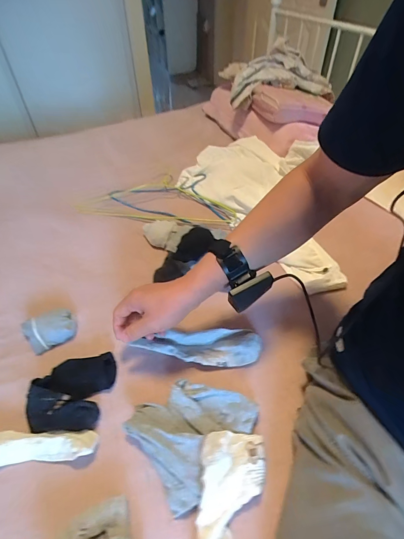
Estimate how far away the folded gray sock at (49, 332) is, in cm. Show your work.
Endpoints: (26, 340), (75, 317)
True size: about 10.1 cm
Size in the image = sqrt((75 - 26)^2 + (340 - 317)^2) = 54 px
Focal length: about 300 px
Depth = focal length * true size / size in the image = 300 * 10.1 / 54 = 56.1 cm
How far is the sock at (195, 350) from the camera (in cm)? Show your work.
Endpoints: (130, 346), (262, 346)
True size: about 22.4 cm
Size in the image = 262 - 130 = 132 px
Depth = focal length * true size / size in the image = 300 * 22.4 / 132 = 50.9 cm
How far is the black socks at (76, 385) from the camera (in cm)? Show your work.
Endpoints: (29, 387), (112, 387)
True size: about 13.0 cm
Size in the image = 112 - 29 = 83 px
Depth = focal length * true size / size in the image = 300 * 13.0 / 83 = 47.0 cm
